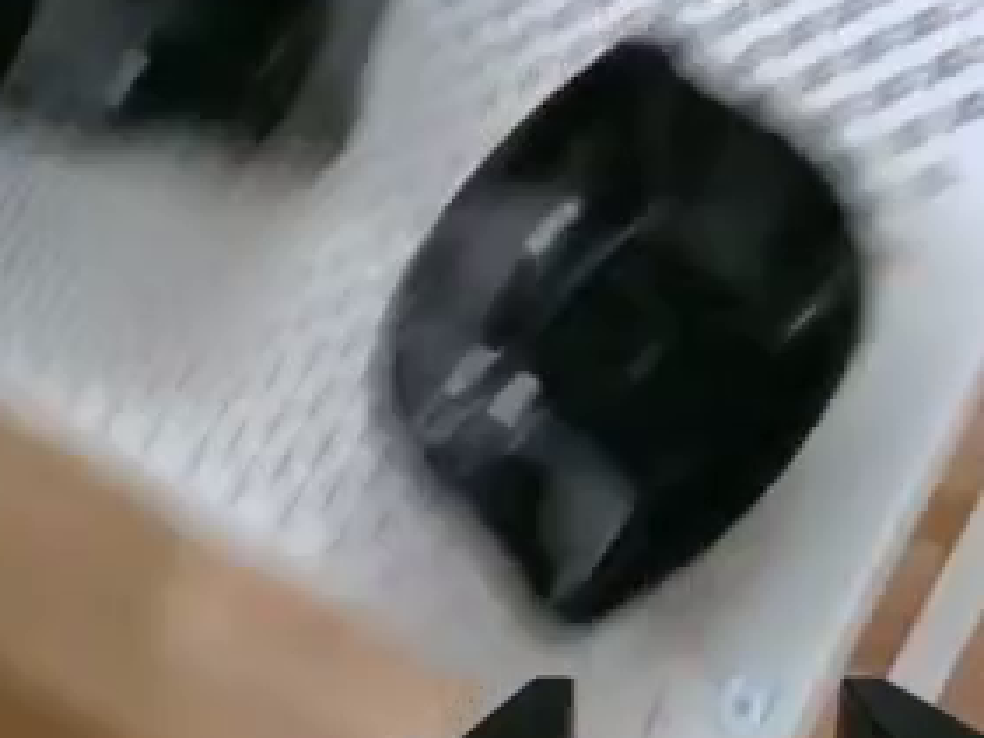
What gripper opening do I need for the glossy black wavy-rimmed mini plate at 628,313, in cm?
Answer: Roughly 8.3 centimeters
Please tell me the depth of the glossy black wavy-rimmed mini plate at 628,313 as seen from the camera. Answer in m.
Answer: Roughly 0.200 meters
